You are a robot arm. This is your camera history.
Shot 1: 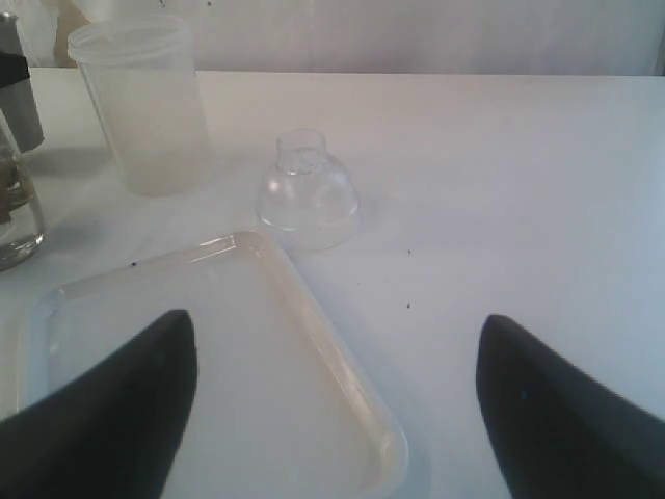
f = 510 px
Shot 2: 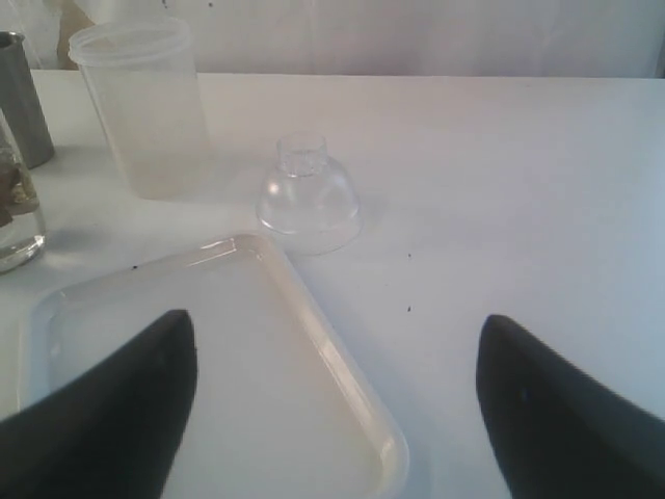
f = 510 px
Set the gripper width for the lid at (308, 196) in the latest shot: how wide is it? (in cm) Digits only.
8.7

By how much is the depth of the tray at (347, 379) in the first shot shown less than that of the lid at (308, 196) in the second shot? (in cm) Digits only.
10.3

